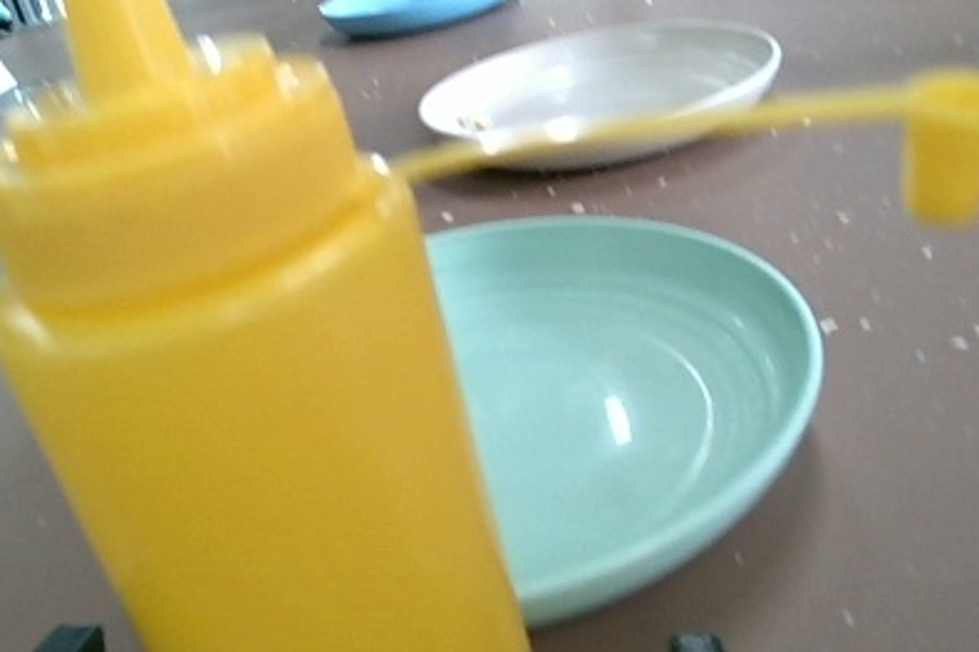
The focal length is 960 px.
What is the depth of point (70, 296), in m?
0.085
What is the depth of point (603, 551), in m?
0.225
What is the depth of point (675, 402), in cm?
27.7
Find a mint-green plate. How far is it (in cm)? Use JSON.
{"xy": [638, 360], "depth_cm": 30.3}
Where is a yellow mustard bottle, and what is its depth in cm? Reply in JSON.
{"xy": [214, 323], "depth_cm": 8.4}
